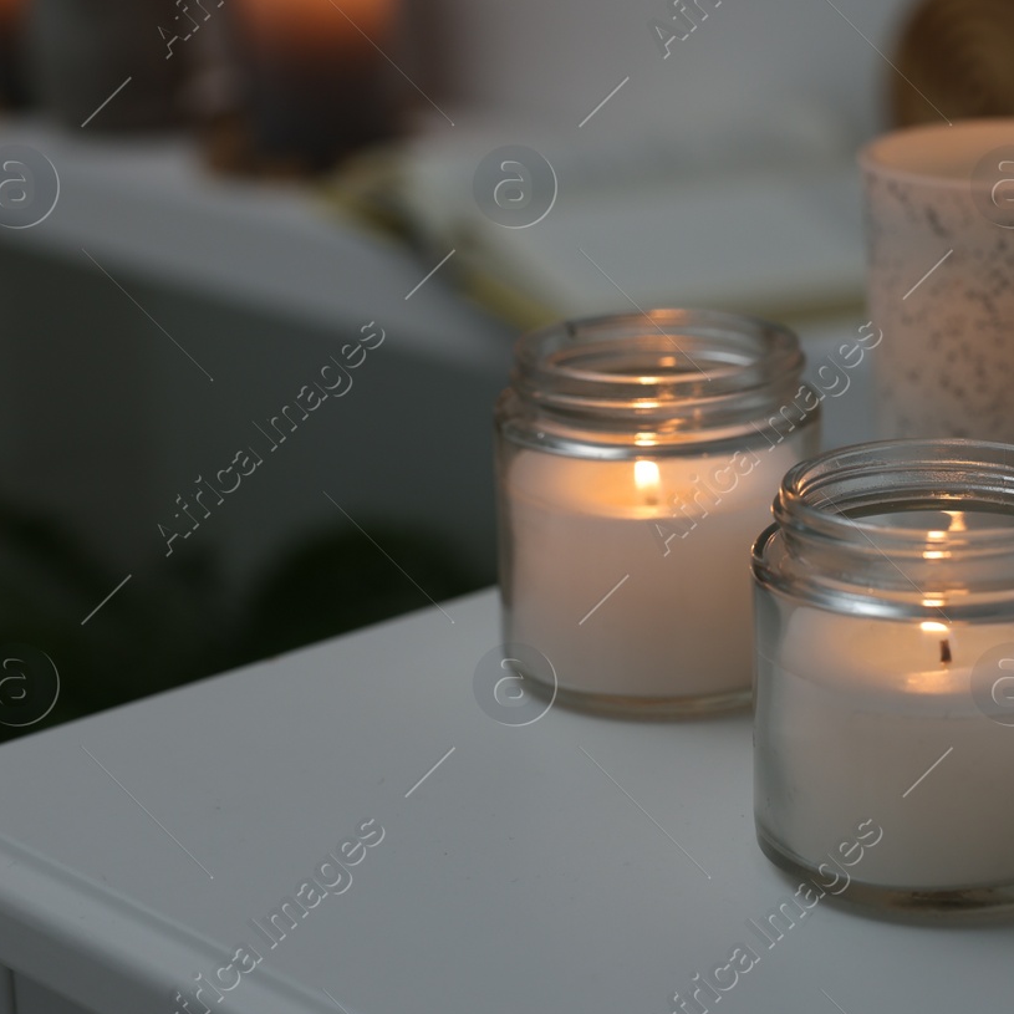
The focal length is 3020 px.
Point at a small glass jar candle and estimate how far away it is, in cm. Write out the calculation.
Position in the image: (943, 678)
Opposite edges: (939, 439), (948, 913)
Apparent size = √((948 − 939)² + (913 − 439)²) = 474 px
Actual size ≈ 7.6 cm
Depth = focal length × actual size / apparent size = 3020 × 7.6 / 474 = 48.4 cm
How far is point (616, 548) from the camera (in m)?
0.54
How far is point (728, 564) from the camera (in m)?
0.55
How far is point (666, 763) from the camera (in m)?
0.53
